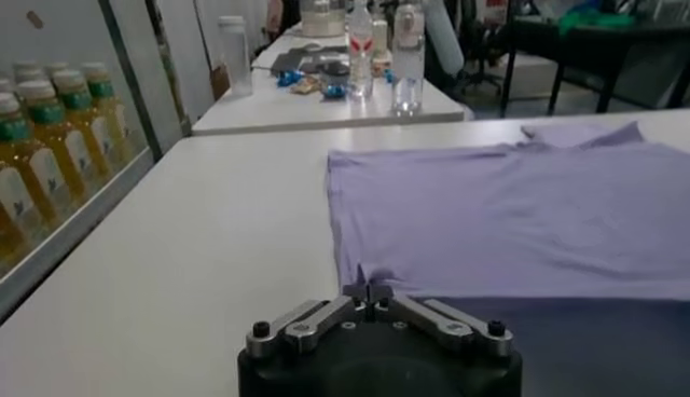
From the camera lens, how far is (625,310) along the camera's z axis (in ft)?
0.929

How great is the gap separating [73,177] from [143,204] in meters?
0.210

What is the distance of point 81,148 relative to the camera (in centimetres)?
60.0

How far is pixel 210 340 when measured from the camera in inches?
11.30

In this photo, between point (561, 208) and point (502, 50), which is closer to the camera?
point (561, 208)

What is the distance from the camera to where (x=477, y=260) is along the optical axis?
35.1 cm

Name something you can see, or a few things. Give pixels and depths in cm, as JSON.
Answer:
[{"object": "fabric", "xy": [506, 217], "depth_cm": 41.4}]

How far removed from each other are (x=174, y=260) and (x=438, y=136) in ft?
1.556

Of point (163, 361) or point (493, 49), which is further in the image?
point (493, 49)

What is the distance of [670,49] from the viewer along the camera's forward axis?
7.001 ft

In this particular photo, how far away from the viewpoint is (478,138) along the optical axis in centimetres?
62.2

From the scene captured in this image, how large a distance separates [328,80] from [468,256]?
785 mm

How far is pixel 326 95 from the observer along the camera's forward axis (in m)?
0.894

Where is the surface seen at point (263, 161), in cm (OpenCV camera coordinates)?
(-13.4, -7.0, 58.2)

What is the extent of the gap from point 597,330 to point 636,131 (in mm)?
482

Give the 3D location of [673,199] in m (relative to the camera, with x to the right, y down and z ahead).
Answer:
(0.404, -0.006, 0.433)

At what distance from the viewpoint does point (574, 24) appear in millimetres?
2265

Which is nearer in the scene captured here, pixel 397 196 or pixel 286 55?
pixel 397 196
